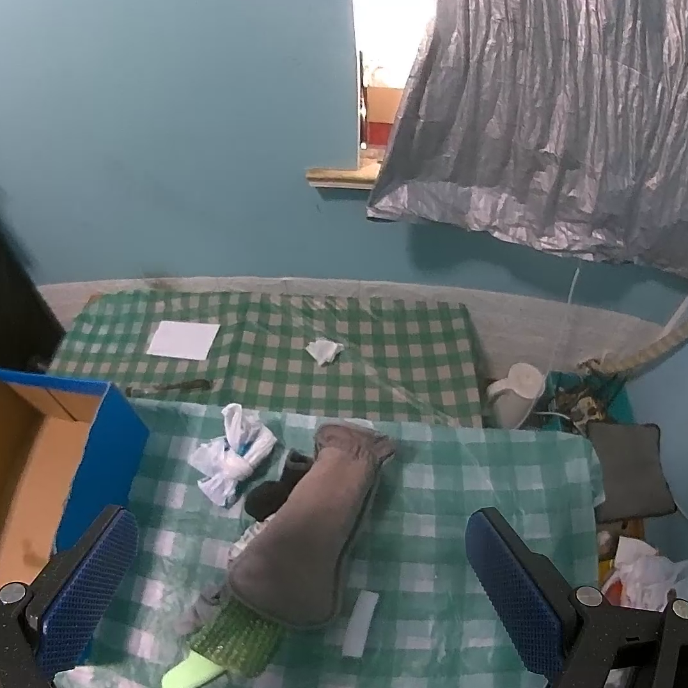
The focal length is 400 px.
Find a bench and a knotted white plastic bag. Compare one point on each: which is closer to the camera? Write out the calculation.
Bench: pixel (430, 561), depth ≈ 36.4 cm
Knotted white plastic bag: pixel (233, 463), depth ≈ 40.6 cm
Comparison: 36.4 < 40.6
Closer to the camera: bench
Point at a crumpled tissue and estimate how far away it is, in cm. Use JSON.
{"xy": [324, 350], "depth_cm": 92.9}
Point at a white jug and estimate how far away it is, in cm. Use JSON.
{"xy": [516, 385], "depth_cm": 97.5}
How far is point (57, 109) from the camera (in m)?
0.593
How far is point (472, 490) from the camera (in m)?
0.399
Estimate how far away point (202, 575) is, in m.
0.373
